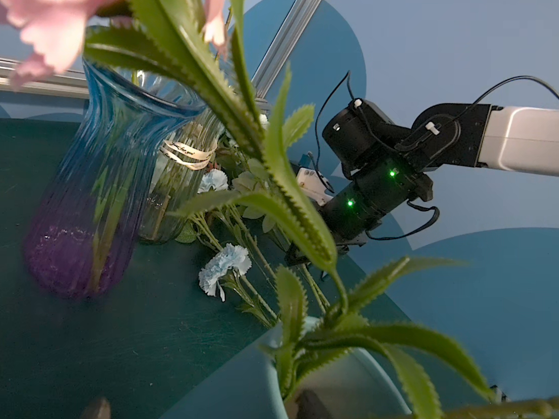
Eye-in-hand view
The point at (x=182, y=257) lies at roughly 0.43 m from the camera.
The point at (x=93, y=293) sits 0.31 m from the camera.
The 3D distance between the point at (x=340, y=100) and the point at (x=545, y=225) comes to 0.38 m.
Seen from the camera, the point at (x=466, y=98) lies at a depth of 0.64 m.
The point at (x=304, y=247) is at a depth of 0.09 m.
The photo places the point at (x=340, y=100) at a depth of 0.73 m.
